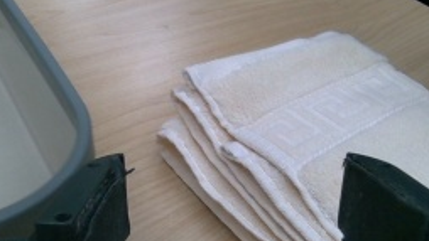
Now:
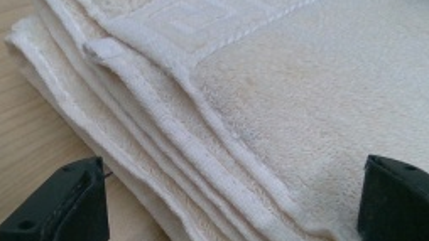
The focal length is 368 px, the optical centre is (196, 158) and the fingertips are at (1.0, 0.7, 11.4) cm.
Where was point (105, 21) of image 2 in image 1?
[233, 130]
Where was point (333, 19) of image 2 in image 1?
[386, 140]
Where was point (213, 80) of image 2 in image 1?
[313, 179]
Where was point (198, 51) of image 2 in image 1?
[301, 159]
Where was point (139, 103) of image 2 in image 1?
[263, 190]
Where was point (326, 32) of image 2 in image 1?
[382, 150]
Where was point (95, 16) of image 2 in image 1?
[225, 126]
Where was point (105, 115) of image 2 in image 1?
[231, 193]
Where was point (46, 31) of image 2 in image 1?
[187, 130]
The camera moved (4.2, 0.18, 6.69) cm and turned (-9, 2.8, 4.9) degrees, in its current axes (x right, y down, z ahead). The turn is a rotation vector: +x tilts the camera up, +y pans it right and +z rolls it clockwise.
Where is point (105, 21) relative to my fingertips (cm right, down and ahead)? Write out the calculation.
In image 1: (233, 130)
Lens distortion: small
Without the rotation = (233, 130) rotated by (9, -2.8, -4.9) degrees = (211, 69)
Disparity in x = 211 - 105 = 106 px
Pixels from centre = 211 - 196 = 15 px
Depth = (focal length * move right - pixels from centre * move ahead) / disparity = (368 * 4.2 - 15 * 6.69) / 106 = (1545.6 - 100.35) / 106 = 1445.25 / 106 = 13.6 cm
Right of the camera = (x - centre x) * depth / focal length = (105 - 196) * 13.6 / 368 = -3.4 cm
Down from the camera = (y - centre y) * depth / focal length = (21 - 158) * 13.6 / 368 = -5.1 cm
From the fingertips = (right, down, depth) - fingertips = (-3.4, -5.1, 13.6) - (1.0, 0.7, 11.4) = (-4.4, -5.8, 2.2) cm
Between the fingers? no
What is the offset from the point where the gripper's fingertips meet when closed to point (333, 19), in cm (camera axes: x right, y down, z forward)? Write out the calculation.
In image 1: (386, 140)
Lens distortion: small
Without the rotation = (386, 140) rotated by (9, -2.8, -4.9) degrees = (363, 67)
Disparity in y = 67 - 19 = 48 px
Pixels from centre = 67 - 158 = -91 px
Depth = (focal length * move down - pixels from centre * move ahead) / disparity = (368 * 0.18 - (-91) * 6.69) / 48 = (66.24 - (-608.79)) / 48 = 675.03 / 48 = 14.1 cm
Right of the camera = (x - centre x) * depth / focal length = (333 - 196) * 14.1 / 368 = 5.2 cm
Down from the camera = (y - centre y) * depth / focal length = (19 - 158) * 14.1 / 368 = -5.3 cm
From the fingertips = (right, down, depth) - fingertips = (5.2, -5.3, 14.1) - (1.0, 0.7, 11.4) = (4.2, -6.0, 2.7) cm
Between the fingers? no
